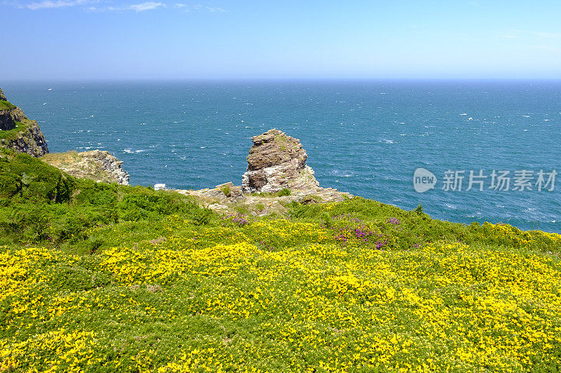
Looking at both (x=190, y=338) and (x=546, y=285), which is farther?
(x=546, y=285)

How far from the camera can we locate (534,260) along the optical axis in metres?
21.8

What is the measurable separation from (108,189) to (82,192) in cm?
233

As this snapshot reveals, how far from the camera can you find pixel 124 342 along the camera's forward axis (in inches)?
461

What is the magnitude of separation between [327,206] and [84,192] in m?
22.2

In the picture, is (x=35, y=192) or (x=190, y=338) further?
(x=35, y=192)

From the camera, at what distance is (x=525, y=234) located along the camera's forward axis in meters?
25.6

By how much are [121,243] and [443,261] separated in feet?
67.5

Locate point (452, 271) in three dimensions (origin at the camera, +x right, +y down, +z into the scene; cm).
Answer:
(1033, 512, 2001)

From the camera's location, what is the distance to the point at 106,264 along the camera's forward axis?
56.1 feet

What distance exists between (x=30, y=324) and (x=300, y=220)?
65.2 ft

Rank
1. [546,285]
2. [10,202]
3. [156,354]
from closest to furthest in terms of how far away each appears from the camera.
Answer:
[156,354] → [546,285] → [10,202]

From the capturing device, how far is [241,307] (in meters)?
14.8

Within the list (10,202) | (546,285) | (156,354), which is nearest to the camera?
(156,354)

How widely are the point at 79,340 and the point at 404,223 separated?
23.2 metres

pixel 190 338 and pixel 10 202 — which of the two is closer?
pixel 190 338

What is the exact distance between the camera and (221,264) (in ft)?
60.6

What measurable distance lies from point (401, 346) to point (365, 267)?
7346mm

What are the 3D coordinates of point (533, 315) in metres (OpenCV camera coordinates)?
(11.83, 6.05, 15.72)

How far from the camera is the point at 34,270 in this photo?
15.1 meters

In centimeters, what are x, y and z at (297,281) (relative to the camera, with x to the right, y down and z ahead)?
(87, 486, 1693)

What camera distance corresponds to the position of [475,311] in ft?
52.8

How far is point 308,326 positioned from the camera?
44.8ft
